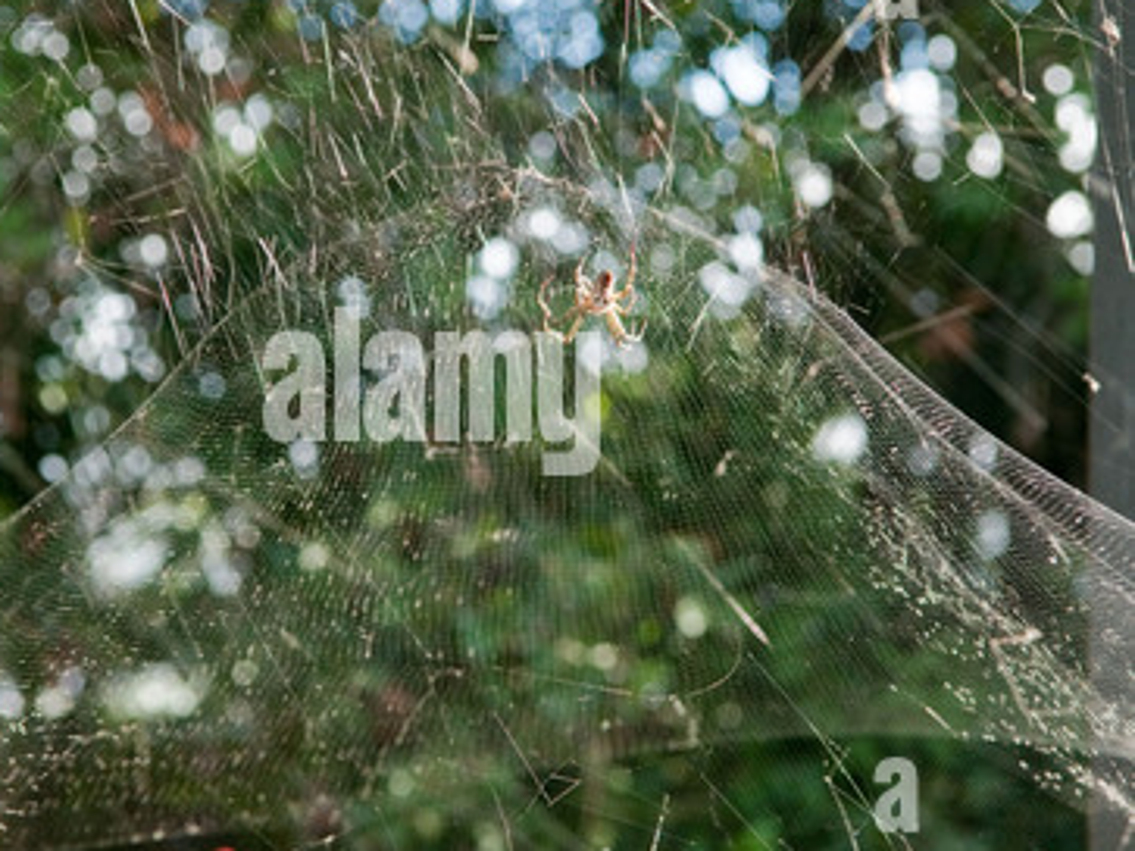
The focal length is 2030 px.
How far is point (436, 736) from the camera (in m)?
0.542
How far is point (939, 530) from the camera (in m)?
0.531
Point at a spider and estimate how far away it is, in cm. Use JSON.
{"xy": [598, 305], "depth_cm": 60.4}
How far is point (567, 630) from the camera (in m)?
0.585
